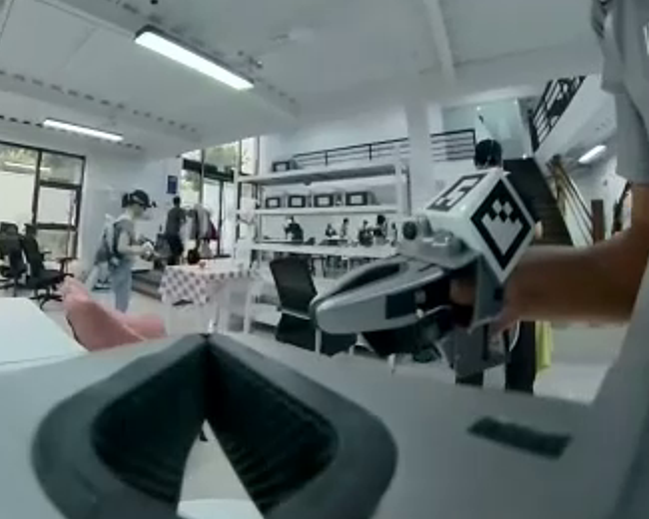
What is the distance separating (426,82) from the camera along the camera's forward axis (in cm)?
294.1

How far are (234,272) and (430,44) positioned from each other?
2.887 m

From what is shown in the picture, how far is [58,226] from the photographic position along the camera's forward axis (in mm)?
3600

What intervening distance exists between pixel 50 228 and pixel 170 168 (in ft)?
7.757

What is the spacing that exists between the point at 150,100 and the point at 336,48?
2350 millimetres

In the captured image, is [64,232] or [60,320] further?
[64,232]

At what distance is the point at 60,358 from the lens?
0.623 meters

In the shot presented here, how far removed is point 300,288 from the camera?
2332mm

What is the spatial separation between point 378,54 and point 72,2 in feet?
8.637

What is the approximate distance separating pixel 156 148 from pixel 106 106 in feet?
3.874

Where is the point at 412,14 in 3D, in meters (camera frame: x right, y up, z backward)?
(0.850, 1.813, -2.008)

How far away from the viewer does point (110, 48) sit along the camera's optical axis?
5.765 feet

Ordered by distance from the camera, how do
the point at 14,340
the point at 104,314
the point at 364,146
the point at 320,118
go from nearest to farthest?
the point at 14,340, the point at 104,314, the point at 320,118, the point at 364,146

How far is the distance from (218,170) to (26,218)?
3443 mm

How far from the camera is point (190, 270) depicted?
8.884 ft

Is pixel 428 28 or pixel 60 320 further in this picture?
pixel 60 320

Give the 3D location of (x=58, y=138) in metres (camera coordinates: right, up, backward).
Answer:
(-4.164, 1.853, -3.268)

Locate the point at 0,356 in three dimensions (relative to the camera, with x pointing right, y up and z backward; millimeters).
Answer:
(-808, -330, -505)

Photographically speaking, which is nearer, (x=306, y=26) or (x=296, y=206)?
(x=306, y=26)

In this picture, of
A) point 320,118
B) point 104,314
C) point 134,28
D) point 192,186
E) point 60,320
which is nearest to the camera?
point 104,314

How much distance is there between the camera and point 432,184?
3096 mm

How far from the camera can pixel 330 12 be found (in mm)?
1897

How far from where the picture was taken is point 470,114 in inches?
302.48
